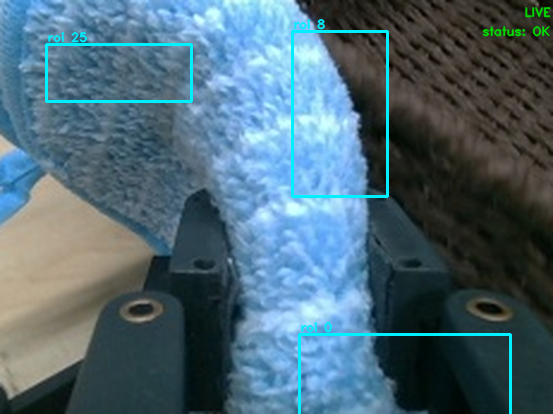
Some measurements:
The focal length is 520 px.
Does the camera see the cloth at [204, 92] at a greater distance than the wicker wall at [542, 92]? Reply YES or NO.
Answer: NO
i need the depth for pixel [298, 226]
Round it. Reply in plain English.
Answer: By my estimate, pixel [298, 226] is 8 cm from the camera.
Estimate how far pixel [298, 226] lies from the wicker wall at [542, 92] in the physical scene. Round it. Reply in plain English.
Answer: The wicker wall at [542, 92] and pixel [298, 226] are 25 cm apart.
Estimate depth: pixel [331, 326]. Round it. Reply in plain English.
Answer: The distance between the lens and pixel [331, 326] is 8 cm.
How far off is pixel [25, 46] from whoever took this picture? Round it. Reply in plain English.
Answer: Pixel [25, 46] lies at roughly 9 cm from the camera.
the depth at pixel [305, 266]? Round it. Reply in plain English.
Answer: The scene depth at pixel [305, 266] is 8 cm.
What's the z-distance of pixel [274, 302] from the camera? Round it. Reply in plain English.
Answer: Pixel [274, 302] has a depth from the camera of 8 cm.
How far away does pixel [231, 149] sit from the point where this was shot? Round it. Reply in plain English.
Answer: Relative to the camera, pixel [231, 149] sits at a depth of 8 cm.
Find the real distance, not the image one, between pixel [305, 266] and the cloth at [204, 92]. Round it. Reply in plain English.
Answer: The direct distance between pixel [305, 266] and the cloth at [204, 92] works out to 3 cm.
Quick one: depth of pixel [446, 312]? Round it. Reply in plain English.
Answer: In this image, the depth of pixel [446, 312] is roughly 7 cm.
